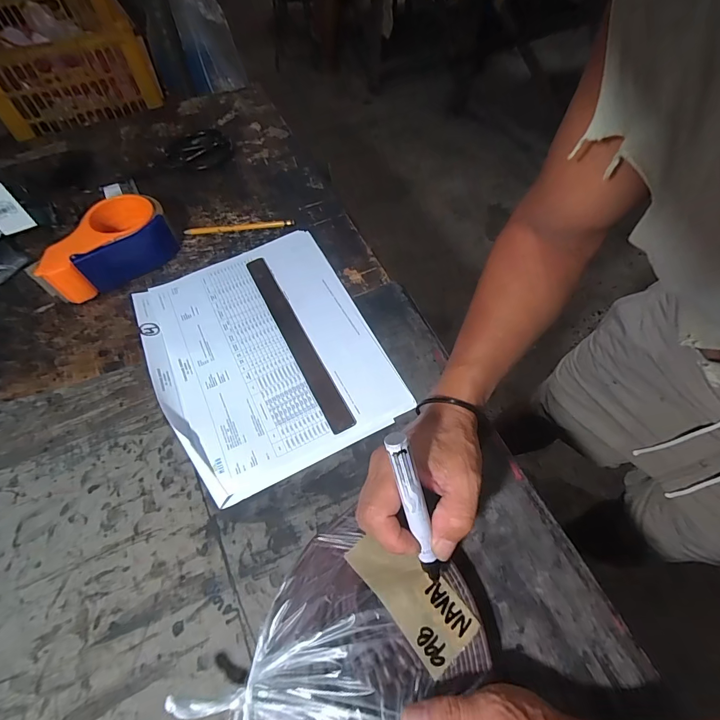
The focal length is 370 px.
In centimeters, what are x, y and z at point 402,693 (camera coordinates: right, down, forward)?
(2.8, 21.7, 24.8)

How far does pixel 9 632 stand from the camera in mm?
303

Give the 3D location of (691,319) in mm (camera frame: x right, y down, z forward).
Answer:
(311, -39, 338)

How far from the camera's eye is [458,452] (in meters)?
0.265

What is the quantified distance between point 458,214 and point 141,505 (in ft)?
5.847

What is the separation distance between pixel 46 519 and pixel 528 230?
0.508 m

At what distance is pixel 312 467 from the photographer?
1.174ft

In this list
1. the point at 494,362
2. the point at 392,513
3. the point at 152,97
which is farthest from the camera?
the point at 152,97

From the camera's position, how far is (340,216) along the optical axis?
21.00 inches

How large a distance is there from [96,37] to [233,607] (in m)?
0.970

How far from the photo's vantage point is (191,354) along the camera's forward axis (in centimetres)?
42.2

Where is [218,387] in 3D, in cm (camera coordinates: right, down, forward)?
(-15.1, 2.8, 40.2)

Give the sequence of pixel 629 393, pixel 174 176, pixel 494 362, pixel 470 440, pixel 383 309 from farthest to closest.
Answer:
pixel 174 176
pixel 629 393
pixel 383 309
pixel 494 362
pixel 470 440

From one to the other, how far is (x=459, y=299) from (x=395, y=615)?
1.312 m

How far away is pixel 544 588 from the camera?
299 mm

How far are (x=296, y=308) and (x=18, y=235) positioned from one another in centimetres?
41.0

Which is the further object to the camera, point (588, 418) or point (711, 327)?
point (588, 418)

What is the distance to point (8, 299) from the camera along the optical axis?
48.6 centimetres

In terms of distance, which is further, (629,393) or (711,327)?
(629,393)

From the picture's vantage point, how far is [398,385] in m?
0.391

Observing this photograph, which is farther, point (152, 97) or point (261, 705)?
point (152, 97)

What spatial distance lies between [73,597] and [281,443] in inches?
7.87

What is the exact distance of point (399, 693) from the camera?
0.813 ft
